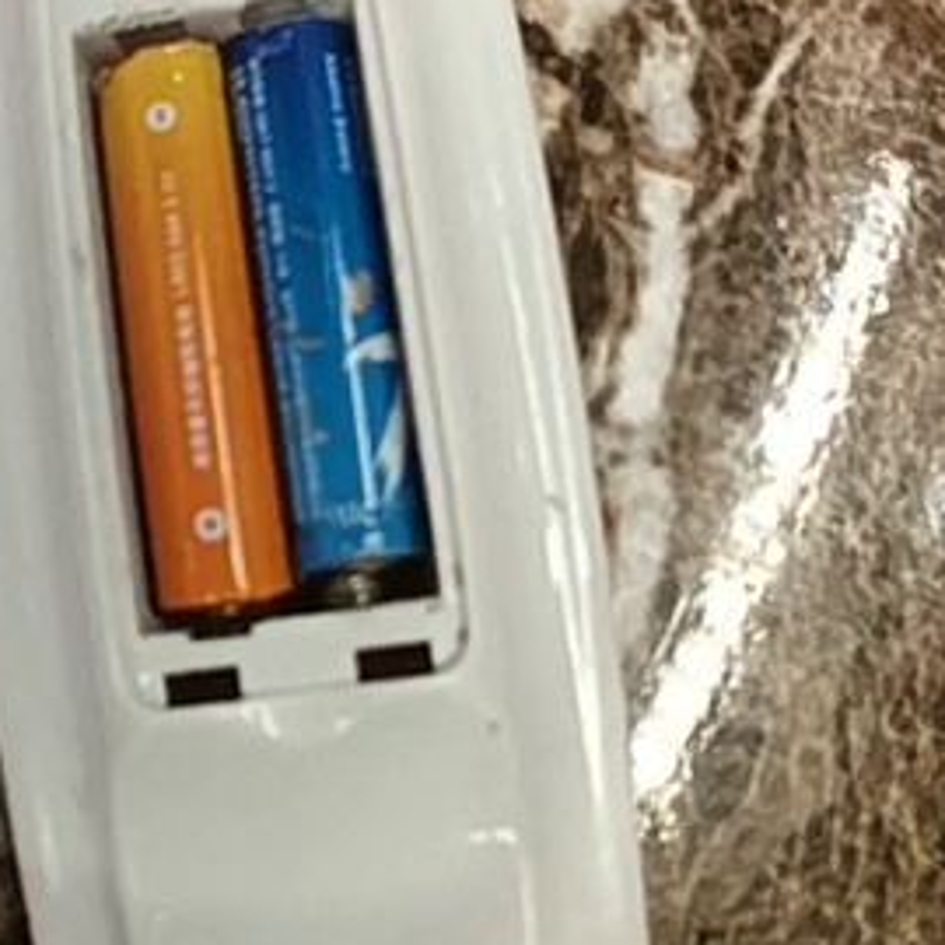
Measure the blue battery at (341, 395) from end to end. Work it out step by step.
Physical span ≈ 4.4 cm
Edges: (288, 23), (370, 598)
Span in the image = √((370 − 288)² + (598 − 23)²) = 581 px
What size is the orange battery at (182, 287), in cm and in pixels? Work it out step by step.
Physical span ≈ 4.3 cm
Edges: (150, 48), (227, 614)
Span in the image = √((227 − 150)² + (614 − 48)²) = 571 px
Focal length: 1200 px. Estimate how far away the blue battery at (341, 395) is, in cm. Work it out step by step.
Depth = focal length × physical span / span in the image = 1200 × 4.4 / 581 = 9.1 cm
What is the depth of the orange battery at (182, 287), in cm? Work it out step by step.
Depth = focal length × physical span / span in the image = 1200 × 4.3 / 571 = 9.0 cm
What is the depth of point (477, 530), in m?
0.085
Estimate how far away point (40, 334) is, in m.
0.087
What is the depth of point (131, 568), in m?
0.085
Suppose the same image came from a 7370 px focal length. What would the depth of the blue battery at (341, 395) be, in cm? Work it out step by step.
Depth = focal length × physical span / span in the image = 7370 × 4.4 / 581 = 55.8 cm
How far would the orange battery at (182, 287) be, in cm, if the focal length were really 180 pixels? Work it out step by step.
Depth = focal length × physical span / span in the image = 180 × 4.3 / 571 = 1.4 cm
